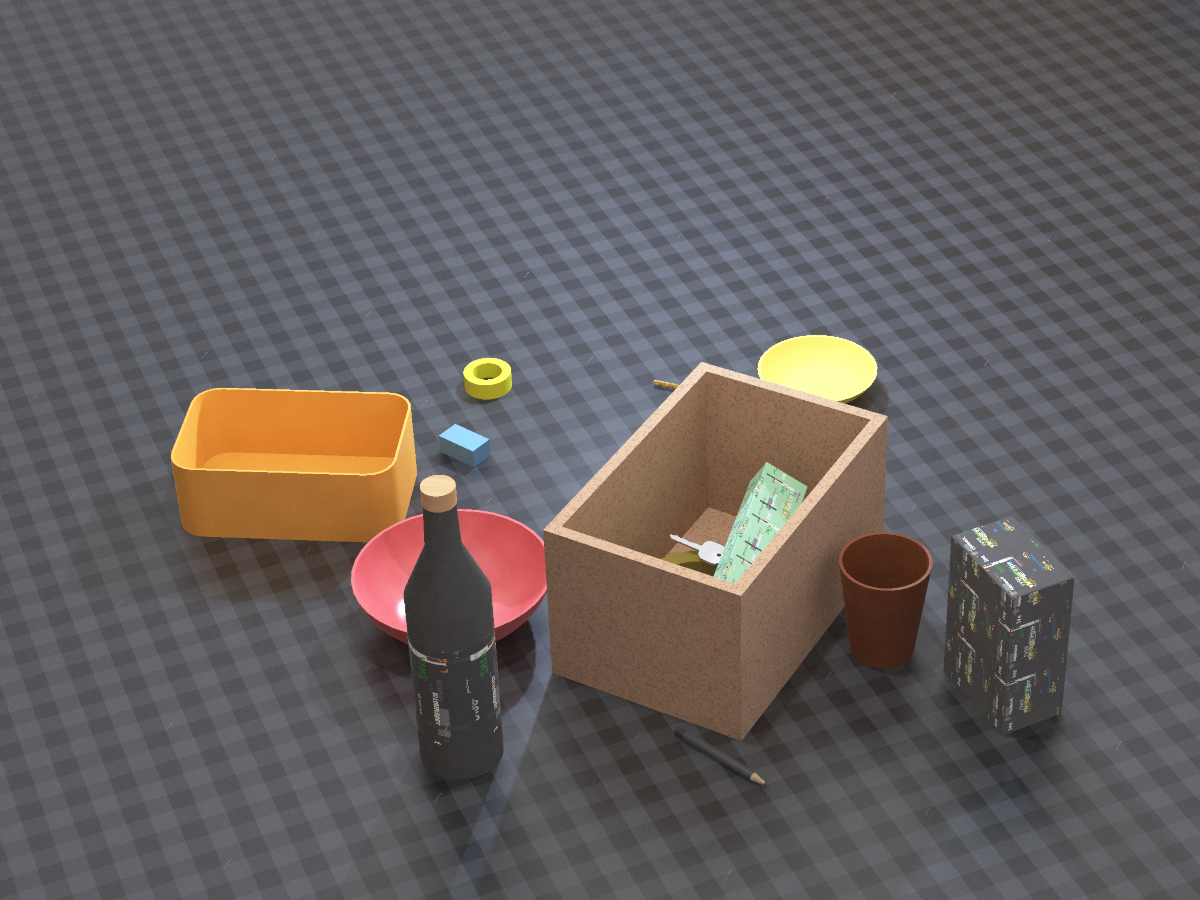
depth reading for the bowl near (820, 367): 2.8 meters.
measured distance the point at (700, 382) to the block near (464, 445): 0.3 meters.
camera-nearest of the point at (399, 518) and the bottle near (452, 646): The bottle near (452, 646).
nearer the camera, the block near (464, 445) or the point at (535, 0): The block near (464, 445).
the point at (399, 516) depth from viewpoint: 2.6 meters.
